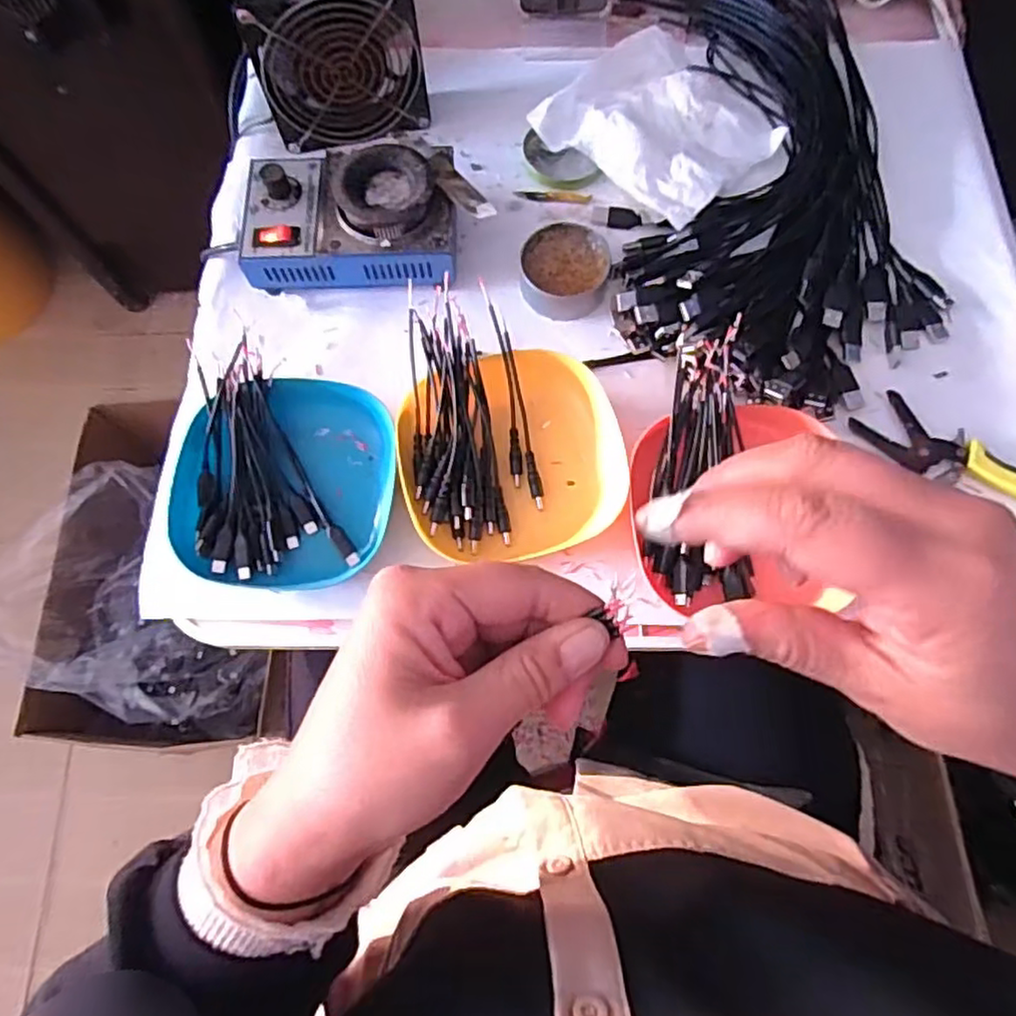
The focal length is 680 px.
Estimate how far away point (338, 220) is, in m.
0.467
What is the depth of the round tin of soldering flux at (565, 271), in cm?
49.5
